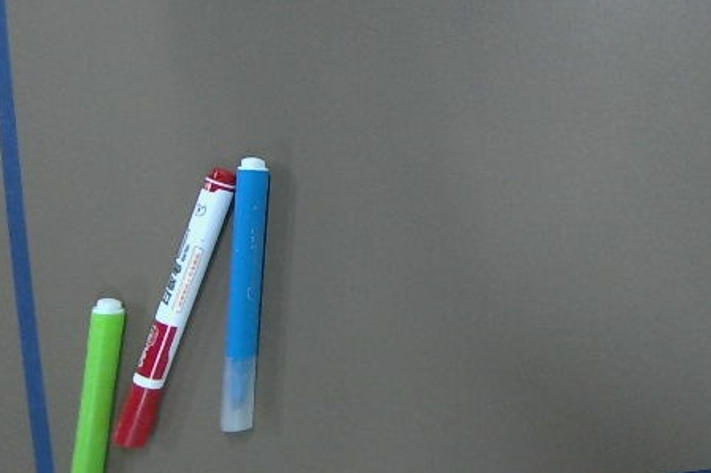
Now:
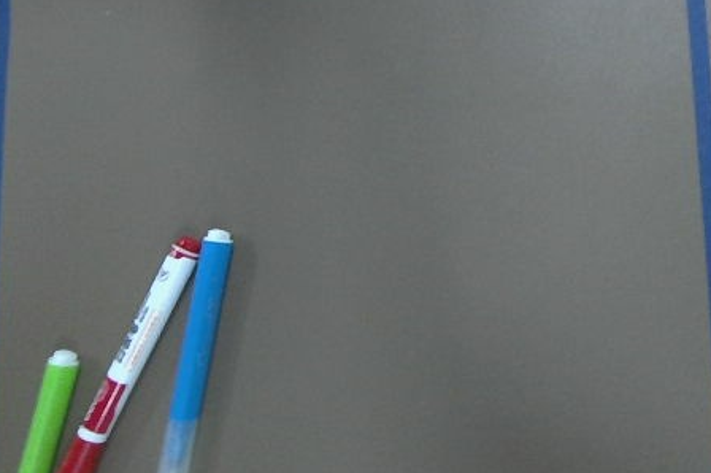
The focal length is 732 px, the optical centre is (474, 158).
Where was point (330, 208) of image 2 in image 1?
[369, 124]
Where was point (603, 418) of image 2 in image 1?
[681, 314]
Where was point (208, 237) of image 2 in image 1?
[242, 166]
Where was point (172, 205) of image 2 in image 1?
[200, 138]
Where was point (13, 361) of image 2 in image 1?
[56, 316]
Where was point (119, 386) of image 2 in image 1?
[170, 329]
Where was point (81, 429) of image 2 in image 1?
[136, 376]
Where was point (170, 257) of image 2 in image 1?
[205, 191]
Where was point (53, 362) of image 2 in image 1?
[97, 312]
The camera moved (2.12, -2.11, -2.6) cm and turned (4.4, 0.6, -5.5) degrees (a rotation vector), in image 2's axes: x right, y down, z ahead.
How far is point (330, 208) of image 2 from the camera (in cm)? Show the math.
Same point in image 1: (369, 124)
Lens distortion: small
Corrected for the turn = (369, 124) rotated by (-4.4, -0.6, 5.5) degrees = (362, 170)
Disparity in y = 170 − 208 = -38 px
Pixels from centre = 170 − 158 = 12 px
Depth = (focal length × move down − pixels from centre × move ahead) / disparity = (732 × (-2.11) − 12 × (-2.6)) / (-38) = (-1544.52 − (-31.2)) / (-38) = -1513.32 / (-38) = 39.8 cm
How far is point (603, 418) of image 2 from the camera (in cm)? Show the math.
Same point in image 1: (681, 314)
Lens distortion: small
Corrected for the turn = (681, 314) rotated by (-4.4, -0.6, 5.5) degrees = (658, 393)
Disparity in x = 658 − 603 = 55 px
Pixels from centre = 658 − 474 = 184 px
Depth = (focal length × move right − pixels from centre × move ahead) / disparity = (732 × 2.12 − 184 × (-2.6)) / 55 = (1551.84 − (-478.4)) / 55 = 2030.24 / 55 = 36.9 cm
